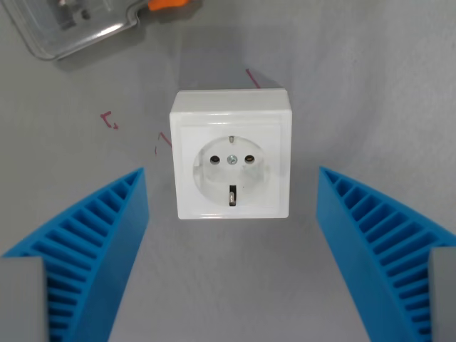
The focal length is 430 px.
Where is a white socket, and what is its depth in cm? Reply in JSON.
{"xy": [231, 135], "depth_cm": 21.2}
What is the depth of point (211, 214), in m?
0.232
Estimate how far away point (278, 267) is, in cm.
30.7
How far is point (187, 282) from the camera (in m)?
0.313
